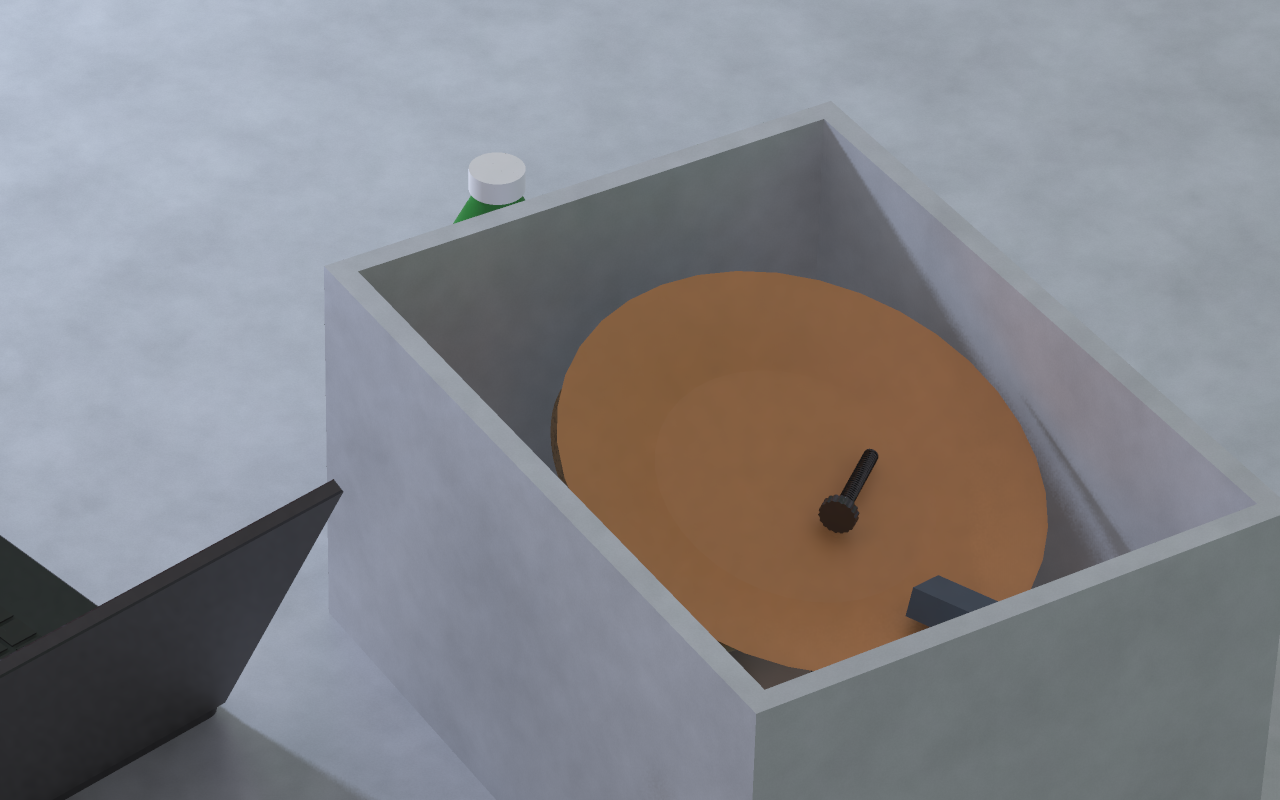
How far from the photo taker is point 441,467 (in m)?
2.739

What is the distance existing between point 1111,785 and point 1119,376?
0.201 metres

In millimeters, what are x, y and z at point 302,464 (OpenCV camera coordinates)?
(-181, 35, 3022)

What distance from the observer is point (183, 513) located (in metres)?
2.986

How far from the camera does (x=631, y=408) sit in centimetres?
274.7

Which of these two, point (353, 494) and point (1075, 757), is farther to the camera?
point (353, 494)

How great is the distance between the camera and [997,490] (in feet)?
9.100

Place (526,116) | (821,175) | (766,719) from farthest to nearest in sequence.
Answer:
(526,116) → (821,175) → (766,719)

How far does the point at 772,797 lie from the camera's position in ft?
8.384

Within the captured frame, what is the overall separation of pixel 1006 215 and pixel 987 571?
0.525m

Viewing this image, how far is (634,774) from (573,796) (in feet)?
0.251

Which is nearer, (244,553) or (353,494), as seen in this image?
(244,553)

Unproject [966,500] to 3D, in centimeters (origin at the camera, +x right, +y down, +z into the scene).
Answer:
(16.1, 4.9, 277.0)

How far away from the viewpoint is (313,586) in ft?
9.639

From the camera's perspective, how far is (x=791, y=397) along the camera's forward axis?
9.147 ft

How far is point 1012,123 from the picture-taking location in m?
3.303

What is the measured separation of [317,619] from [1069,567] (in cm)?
39.5

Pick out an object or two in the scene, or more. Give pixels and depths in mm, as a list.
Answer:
- plate (779,428): 2773 mm
